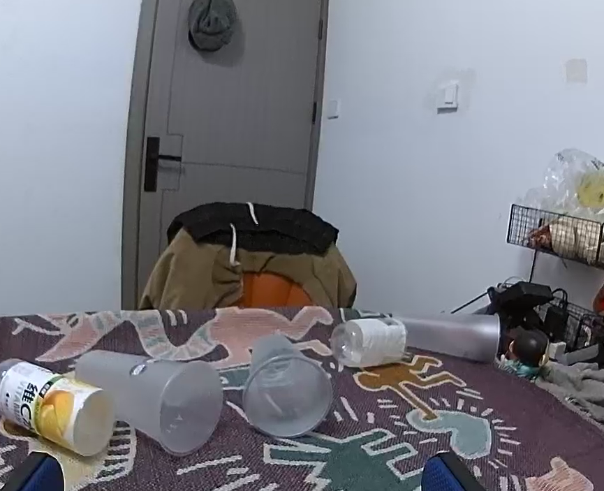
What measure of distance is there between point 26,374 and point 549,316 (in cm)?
88.4

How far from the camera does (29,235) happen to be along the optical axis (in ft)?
4.951

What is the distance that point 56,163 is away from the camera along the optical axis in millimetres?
1523

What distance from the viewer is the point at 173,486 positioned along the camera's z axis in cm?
29.4

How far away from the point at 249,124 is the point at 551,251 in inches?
54.87

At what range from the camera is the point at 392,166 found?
1573 mm

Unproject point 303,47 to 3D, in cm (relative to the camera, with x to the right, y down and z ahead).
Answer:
(3.5, -97.0, 193.9)

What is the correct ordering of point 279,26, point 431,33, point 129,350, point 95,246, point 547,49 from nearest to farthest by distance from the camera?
point 129,350 < point 547,49 < point 431,33 < point 95,246 < point 279,26

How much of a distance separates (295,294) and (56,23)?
1.471m

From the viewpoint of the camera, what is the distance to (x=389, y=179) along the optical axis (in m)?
1.582

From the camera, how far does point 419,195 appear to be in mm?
1446

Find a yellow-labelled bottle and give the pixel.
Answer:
(52, 406)

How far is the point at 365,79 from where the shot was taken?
171.3 cm

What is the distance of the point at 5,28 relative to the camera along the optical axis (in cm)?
130.2

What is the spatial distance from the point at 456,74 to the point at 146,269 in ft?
4.741

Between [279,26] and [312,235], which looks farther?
[279,26]

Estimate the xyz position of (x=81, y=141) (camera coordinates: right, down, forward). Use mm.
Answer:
(-870, -461, 1559)

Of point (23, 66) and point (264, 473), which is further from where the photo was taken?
point (23, 66)
